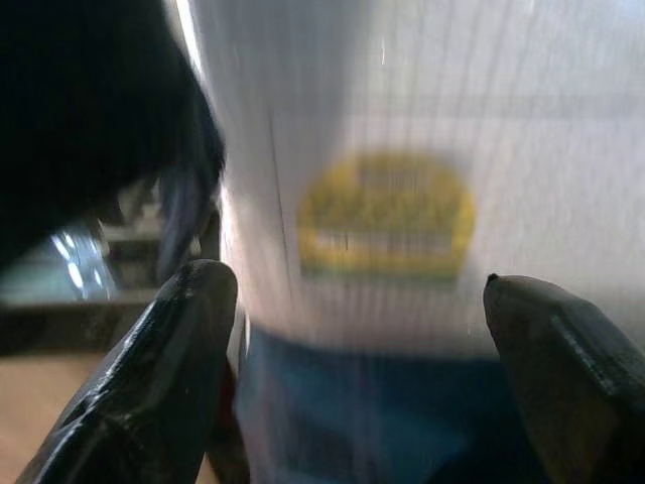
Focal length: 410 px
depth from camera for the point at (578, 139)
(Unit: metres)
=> ~0.161 m
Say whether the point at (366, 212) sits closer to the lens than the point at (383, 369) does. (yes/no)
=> Yes
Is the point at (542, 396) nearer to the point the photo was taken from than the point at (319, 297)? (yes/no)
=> Yes
